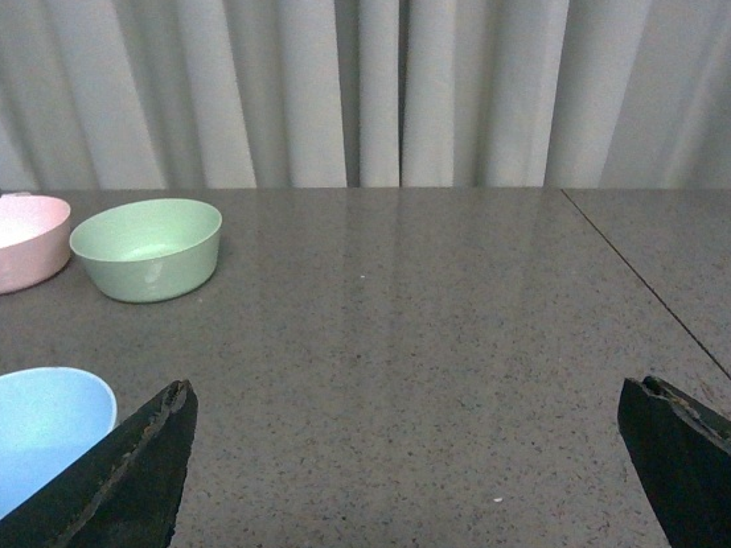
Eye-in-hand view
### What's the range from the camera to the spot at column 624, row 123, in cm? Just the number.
62.5

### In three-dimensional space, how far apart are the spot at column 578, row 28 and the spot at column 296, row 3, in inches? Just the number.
11.8

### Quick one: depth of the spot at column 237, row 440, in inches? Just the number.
11.4

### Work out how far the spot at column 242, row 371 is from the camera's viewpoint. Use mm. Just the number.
341

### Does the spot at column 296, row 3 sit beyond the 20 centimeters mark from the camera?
yes

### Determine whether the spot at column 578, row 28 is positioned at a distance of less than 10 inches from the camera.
no

